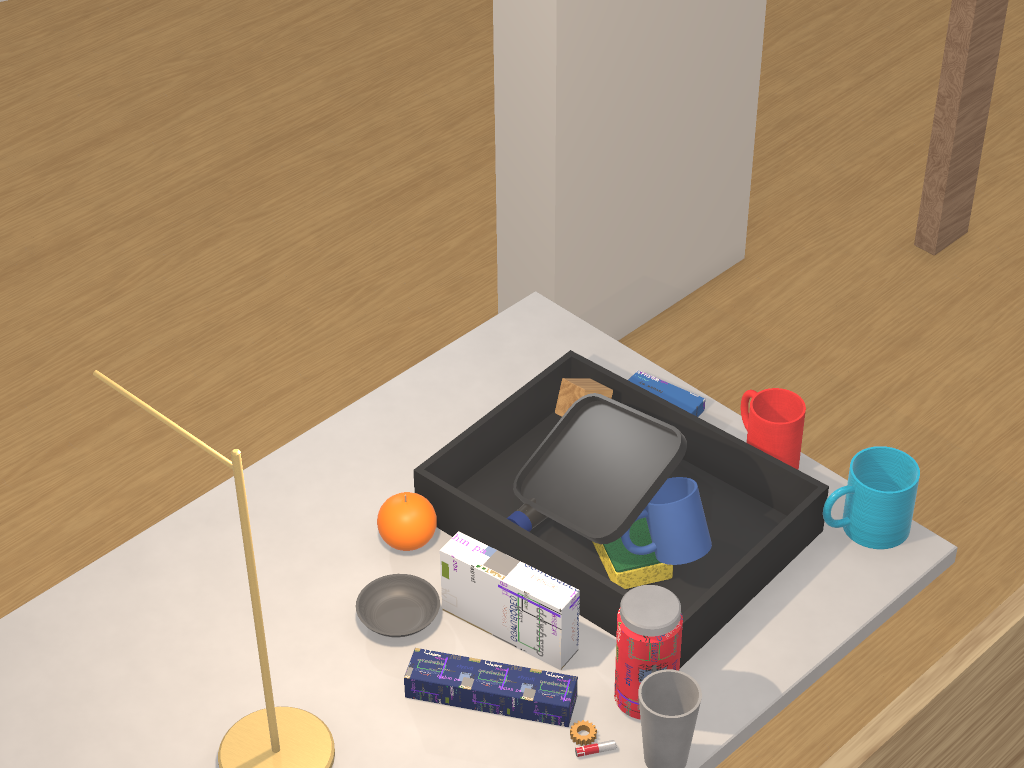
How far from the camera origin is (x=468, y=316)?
411.9cm

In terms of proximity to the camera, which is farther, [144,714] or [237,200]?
[237,200]

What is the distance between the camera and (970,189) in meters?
4.238

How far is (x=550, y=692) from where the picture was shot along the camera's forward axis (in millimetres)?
2123

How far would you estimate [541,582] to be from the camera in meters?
2.159

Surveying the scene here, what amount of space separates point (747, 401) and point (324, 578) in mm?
581

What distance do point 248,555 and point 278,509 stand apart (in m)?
0.505

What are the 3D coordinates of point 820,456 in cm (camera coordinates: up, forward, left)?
(-14.1, 377.2, -60.2)

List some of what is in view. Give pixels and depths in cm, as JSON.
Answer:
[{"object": "jar", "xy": [645, 641], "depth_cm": 204.8}, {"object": "box", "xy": [510, 600], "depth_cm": 217.4}]

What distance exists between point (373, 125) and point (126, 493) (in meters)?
1.354

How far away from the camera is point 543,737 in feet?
6.953

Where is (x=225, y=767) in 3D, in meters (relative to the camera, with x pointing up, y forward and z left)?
(-0.411, 2.074, 0.307)

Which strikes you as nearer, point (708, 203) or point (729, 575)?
point (729, 575)

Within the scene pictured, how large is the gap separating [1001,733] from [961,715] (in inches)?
4.65

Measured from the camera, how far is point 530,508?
7.633ft

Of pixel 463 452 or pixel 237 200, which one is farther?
pixel 237 200

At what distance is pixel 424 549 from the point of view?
92.21 inches

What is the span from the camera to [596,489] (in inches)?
89.84
